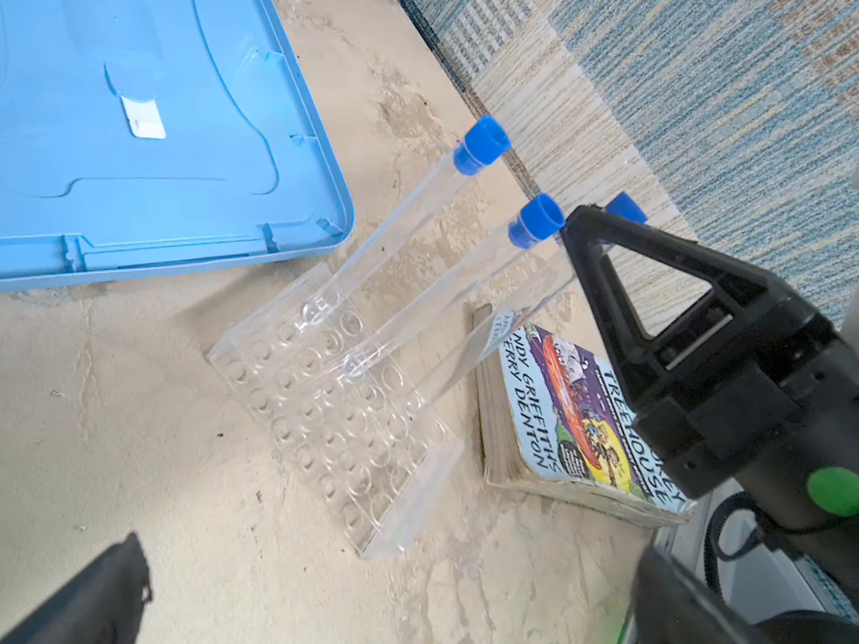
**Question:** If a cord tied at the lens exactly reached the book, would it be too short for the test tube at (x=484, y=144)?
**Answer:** no

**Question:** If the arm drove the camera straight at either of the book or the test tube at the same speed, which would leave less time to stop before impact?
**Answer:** the test tube

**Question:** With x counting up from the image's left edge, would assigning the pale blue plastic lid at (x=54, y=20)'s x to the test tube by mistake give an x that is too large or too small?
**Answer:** too small

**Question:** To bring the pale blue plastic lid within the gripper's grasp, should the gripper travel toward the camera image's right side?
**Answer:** no

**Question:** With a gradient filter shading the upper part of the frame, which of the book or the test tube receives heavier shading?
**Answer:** the test tube

